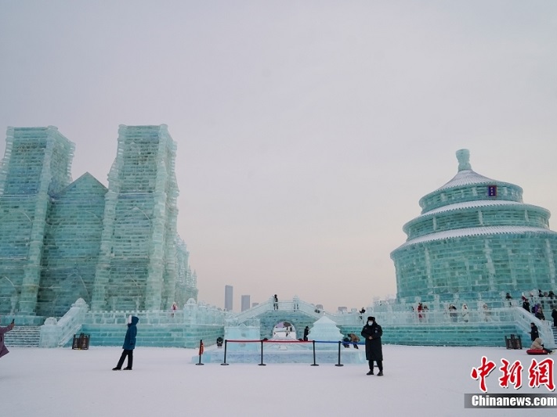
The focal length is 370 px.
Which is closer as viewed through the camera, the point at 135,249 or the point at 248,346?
the point at 248,346

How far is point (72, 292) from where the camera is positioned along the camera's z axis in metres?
28.7

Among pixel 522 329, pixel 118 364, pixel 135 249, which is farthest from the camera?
pixel 135 249

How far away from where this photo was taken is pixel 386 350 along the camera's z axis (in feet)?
59.5

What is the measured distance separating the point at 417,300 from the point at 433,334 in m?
8.98

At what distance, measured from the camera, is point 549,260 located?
2941cm

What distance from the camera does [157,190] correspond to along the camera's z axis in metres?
29.8

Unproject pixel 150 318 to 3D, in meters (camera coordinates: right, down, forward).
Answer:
(-7.54, 6.47, 21.93)

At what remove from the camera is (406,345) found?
72.3 ft

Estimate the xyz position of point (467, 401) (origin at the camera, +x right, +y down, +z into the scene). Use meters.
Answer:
(3.10, 3.18, 6.17)

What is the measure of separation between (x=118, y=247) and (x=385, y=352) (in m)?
21.3

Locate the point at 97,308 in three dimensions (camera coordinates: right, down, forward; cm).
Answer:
(-1310, 725, 2685)

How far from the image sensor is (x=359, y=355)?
12478 millimetres

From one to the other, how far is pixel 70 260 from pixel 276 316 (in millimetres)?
16919

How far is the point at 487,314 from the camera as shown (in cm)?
2059

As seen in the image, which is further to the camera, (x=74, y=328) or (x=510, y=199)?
(x=510, y=199)

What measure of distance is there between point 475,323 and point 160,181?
24.0 meters

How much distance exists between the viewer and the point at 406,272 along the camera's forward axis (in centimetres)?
3477

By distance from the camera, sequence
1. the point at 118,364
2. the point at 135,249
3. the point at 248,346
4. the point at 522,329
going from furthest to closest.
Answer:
the point at 135,249 > the point at 522,329 > the point at 248,346 > the point at 118,364

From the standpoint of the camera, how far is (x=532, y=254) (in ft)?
96.8

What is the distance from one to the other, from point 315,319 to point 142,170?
18724 millimetres

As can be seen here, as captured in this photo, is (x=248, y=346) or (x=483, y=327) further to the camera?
(x=483, y=327)

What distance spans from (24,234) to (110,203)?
7.41 m
